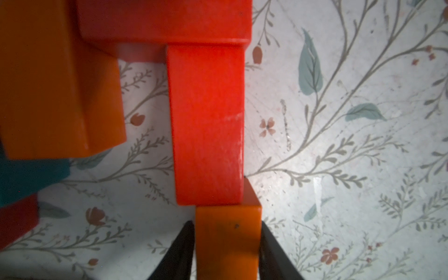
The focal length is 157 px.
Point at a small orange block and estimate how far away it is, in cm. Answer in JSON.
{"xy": [228, 242], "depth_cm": 7.0}
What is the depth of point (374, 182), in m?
0.106
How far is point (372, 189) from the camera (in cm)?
10.7
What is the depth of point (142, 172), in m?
0.092
